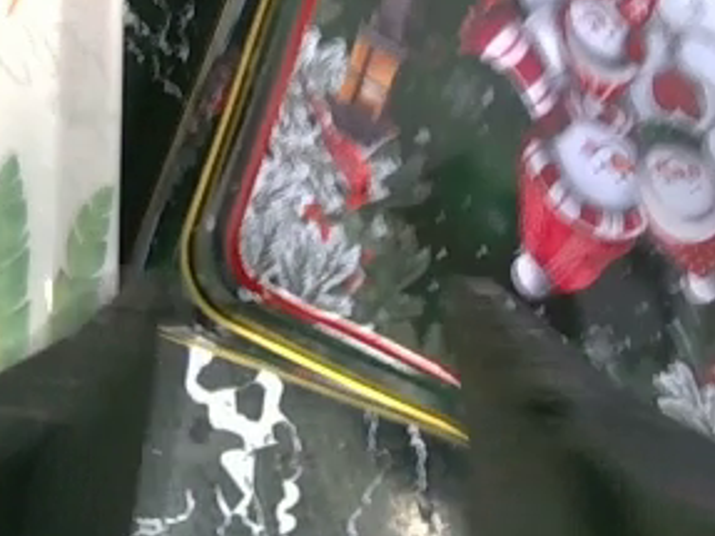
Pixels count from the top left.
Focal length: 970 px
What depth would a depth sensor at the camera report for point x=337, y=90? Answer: Around 8.0 inches.
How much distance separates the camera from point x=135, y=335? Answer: Around 4.5 inches.
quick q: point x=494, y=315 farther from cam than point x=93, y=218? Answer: No.
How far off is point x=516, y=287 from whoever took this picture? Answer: Around 8.7 inches.
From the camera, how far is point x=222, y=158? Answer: Around 7.6 inches.
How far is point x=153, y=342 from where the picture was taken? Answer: Around 4.8 inches.
